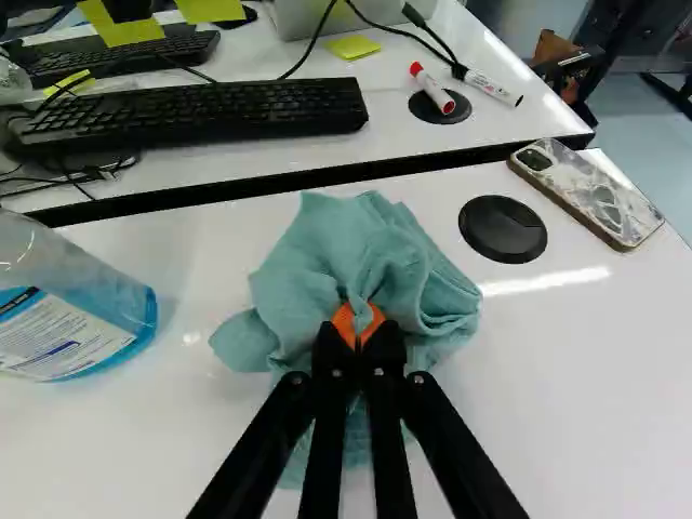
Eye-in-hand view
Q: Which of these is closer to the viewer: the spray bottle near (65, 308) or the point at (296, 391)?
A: the point at (296, 391)
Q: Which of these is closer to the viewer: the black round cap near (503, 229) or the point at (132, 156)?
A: the black round cap near (503, 229)
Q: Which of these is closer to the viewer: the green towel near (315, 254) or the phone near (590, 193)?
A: the green towel
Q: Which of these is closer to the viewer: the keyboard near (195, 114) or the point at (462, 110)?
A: the keyboard near (195, 114)
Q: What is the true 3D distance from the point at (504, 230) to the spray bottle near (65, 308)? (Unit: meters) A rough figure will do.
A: 0.35 m
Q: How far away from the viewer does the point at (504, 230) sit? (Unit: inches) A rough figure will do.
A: 11 in
